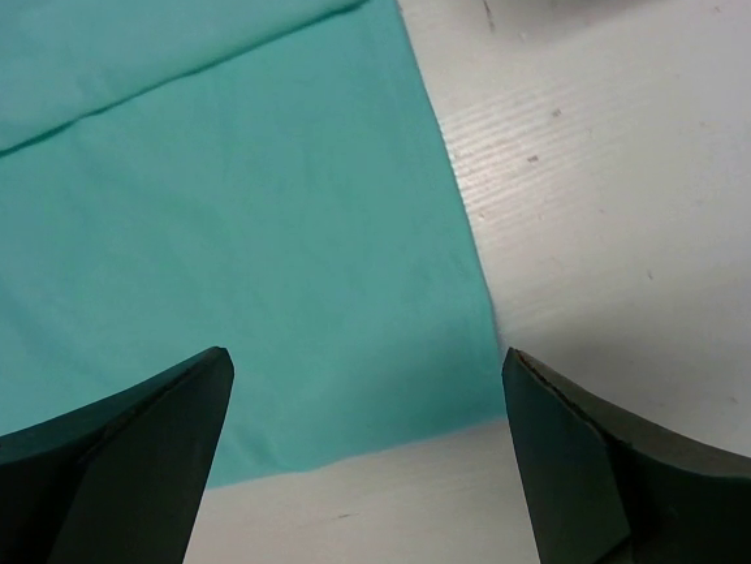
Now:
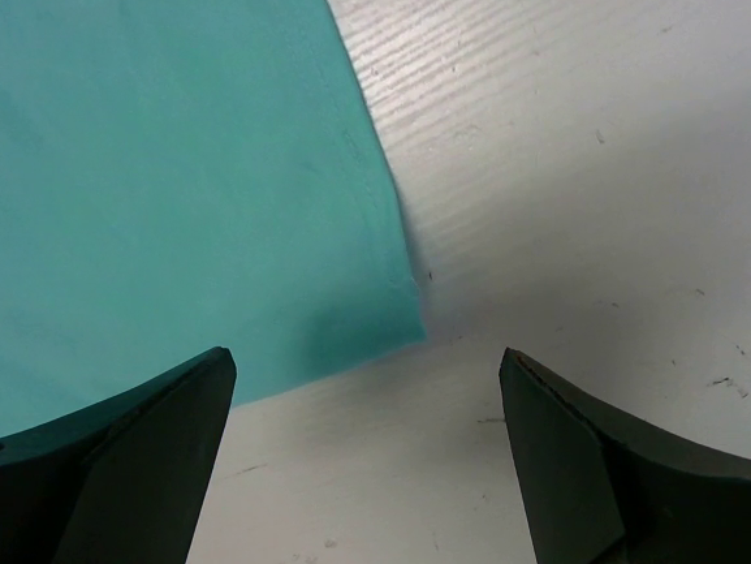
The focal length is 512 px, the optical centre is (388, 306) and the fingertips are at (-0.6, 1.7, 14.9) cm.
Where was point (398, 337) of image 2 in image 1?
[484, 413]
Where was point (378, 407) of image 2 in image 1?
[461, 471]
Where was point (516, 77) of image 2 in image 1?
[586, 227]
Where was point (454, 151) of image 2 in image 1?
[537, 276]
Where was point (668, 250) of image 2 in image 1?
[705, 364]
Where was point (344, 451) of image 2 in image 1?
[427, 508]
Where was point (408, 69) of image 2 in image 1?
[506, 215]
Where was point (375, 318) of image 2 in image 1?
[465, 394]
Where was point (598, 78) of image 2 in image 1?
[648, 233]
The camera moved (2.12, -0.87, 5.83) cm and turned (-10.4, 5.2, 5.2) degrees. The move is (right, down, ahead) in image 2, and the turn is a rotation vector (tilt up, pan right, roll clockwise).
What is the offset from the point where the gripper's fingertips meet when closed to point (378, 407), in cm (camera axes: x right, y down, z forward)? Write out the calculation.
In image 1: (461, 471)
Lens distortion: small
With the camera's turn undone = (461, 471) rotated by (10.4, -5.2, -5.2) degrees = (422, 367)
Disparity in x = 422 − 378 = 44 px
Pixels from centre = 422 − 388 = 34 px
Depth = (focal length × move right − pixels from centre × move ahead) ÷ disparity = (512 × 2.12 − 34 × 5.83) ÷ 44 = (1085.44 − 198.22) ÷ 44 = 887.22 ÷ 44 = 20.2 cm
Right of the camera = (x − centre x) × depth ÷ focal length = (378 − 388) × 20.2 ÷ 512 = -0.4 cm
Down from the camera = (y − centre y) × depth ÷ focal length = (407 − 306) × 20.2 ÷ 512 = 4.0 cm
Offset = (right, down, depth) − fingertips = (-0.4, 4.0, 20.2) − (-0.6, 1.7, 14.9) = (0.2, 2.3, 5.3) cm
If I closed now, would that point be between the fingertips? no
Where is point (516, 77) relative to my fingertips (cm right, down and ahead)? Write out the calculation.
In image 1: (586, 227)
Lens distortion: small
With the camera's turn undone = (586, 227) rotated by (10.4, -5.2, -5.2) degrees = (530, 116)
Disparity in y = 116 − 77 = 39 px
Pixels from centre = 116 − 306 = -190 px
Depth = (focal length × move down − pixels from centre × move ahead) ÷ disparity = (512 × (-0.87) − (-190) × 5.83) ÷ 39 = (-445.44 − (-1107.7)) ÷ 39 = 662.26 ÷ 39 = 17.0 cm
Right of the camera = (x − centre x) × depth ÷ focal length = (516 − 388) × 17.0 ÷ 512 = 4.2 cm
Down from the camera = (y − centre y) × depth ÷ focal length = (77 − 306) × 17.0 ÷ 512 = -7.6 cm
Offset = (right, down, depth) − fingertips = (4.2, -7.6, 17.0) − (-0.6, 1.7, 14.9) = (4.8, -9.3, 2.1) cm
If I closed now, would that point be between the fingertips? no
